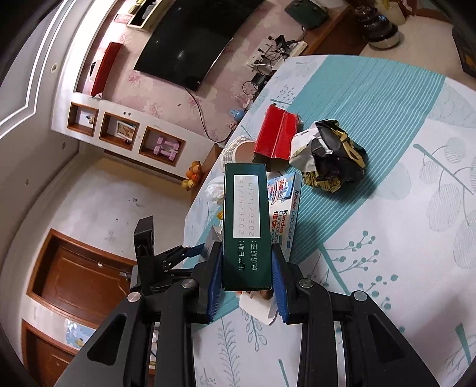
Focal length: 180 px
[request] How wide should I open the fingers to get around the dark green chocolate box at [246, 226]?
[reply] 0.030 metres.
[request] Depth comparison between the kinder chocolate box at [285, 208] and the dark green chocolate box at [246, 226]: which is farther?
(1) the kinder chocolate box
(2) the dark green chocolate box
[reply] 1
